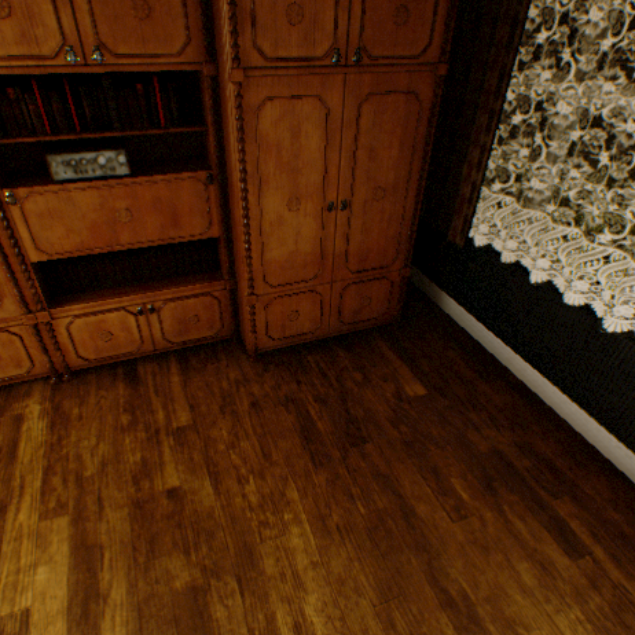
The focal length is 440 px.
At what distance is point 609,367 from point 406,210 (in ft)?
5.54

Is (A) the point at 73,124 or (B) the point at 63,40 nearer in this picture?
(B) the point at 63,40

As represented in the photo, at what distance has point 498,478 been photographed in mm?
2711

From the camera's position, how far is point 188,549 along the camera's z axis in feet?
7.44

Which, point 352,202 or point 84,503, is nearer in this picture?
point 84,503

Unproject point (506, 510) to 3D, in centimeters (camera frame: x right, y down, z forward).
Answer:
(109, 112, 254)

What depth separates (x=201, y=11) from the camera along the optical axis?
2409mm

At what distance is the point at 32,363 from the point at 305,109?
8.39 ft

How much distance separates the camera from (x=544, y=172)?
3.07 m

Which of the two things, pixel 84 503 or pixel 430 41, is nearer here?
pixel 84 503

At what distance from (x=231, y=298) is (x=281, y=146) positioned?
1.25 meters

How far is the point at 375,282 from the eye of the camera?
3.59m

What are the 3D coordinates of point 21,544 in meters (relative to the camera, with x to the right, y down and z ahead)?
(-1.57, 1.21, 2.24)

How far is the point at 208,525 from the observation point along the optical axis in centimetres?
238

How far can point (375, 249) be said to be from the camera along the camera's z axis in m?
3.41

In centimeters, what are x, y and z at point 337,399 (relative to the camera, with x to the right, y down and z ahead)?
(14, 61, 321)

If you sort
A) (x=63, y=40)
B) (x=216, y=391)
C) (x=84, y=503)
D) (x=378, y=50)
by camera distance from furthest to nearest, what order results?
(x=216, y=391)
(x=378, y=50)
(x=84, y=503)
(x=63, y=40)

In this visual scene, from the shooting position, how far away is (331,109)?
2.70m

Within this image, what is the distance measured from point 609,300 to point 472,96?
67.8 inches

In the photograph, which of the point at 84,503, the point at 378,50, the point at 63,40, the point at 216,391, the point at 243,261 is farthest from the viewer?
the point at 216,391

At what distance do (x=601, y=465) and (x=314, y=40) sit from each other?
3.09 meters

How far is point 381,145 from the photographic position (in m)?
2.95

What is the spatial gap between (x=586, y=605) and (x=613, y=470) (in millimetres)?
971
